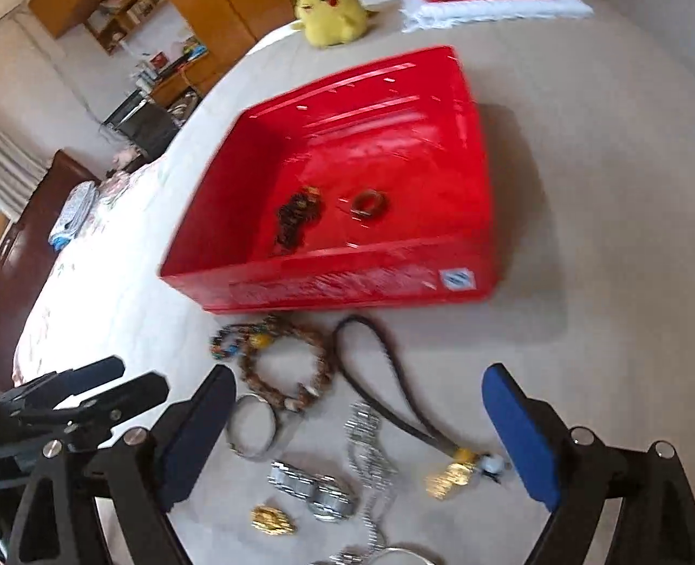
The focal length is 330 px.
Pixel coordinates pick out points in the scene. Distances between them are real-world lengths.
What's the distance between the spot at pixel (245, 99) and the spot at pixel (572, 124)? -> roughly 55.6 cm
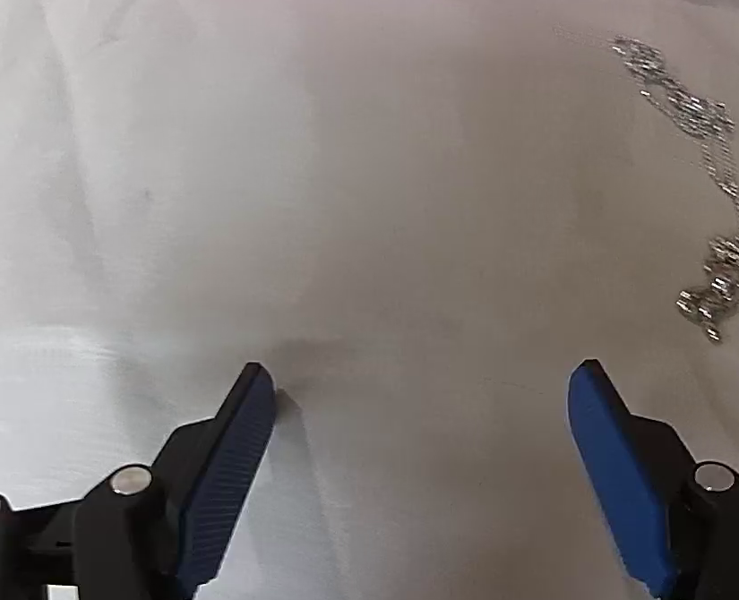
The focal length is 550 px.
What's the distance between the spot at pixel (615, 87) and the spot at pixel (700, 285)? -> roughly 8.0 cm
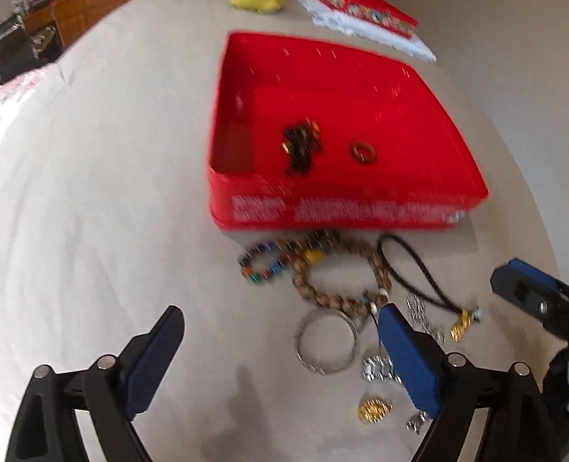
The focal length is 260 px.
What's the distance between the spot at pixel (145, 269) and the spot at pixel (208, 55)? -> roughly 31.5 cm
